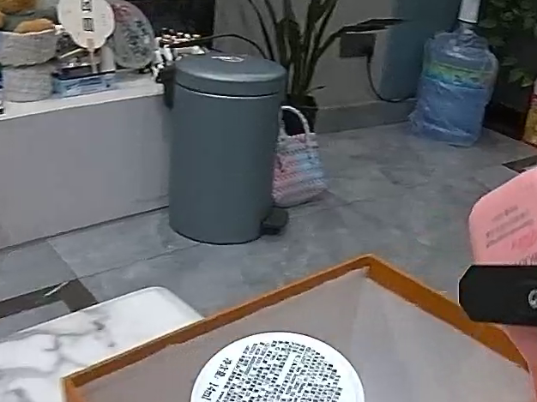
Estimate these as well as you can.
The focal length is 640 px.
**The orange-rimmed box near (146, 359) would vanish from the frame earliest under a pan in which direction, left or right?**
right

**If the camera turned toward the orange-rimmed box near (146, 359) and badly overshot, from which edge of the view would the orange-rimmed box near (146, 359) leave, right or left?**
right

